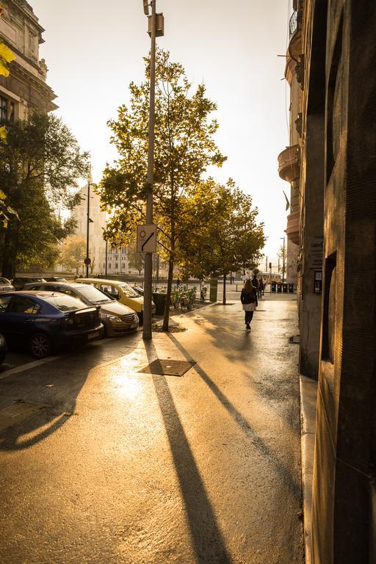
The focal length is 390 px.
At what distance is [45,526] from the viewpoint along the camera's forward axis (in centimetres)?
292

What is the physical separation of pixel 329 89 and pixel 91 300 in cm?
996

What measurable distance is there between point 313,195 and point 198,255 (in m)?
9.37

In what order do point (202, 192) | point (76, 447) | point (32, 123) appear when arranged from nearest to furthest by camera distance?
point (76, 447), point (202, 192), point (32, 123)

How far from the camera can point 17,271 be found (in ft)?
147

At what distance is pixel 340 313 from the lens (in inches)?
65.4

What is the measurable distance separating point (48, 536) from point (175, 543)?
91 cm

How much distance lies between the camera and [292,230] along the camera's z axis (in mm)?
20953

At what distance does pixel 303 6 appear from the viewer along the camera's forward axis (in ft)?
36.1

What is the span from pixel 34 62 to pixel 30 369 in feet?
160

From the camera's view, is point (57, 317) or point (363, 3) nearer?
point (363, 3)

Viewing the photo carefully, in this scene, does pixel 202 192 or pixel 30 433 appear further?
pixel 202 192

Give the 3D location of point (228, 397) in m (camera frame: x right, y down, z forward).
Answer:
(0.63, 1.81, 6.14)

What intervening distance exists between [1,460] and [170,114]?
37.6ft

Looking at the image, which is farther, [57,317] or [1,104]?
[1,104]

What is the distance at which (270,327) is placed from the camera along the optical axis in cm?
1430

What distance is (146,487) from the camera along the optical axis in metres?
3.47

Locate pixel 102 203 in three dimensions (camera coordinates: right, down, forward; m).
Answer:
(-2.82, -2.57, 12.91)

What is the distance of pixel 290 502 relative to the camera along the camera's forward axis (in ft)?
10.8

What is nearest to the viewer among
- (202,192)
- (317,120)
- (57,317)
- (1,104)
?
(317,120)

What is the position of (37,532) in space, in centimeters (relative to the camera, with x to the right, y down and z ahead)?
(-110, 182, 285)

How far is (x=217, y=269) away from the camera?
25.8 m

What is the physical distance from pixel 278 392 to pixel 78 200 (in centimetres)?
2945
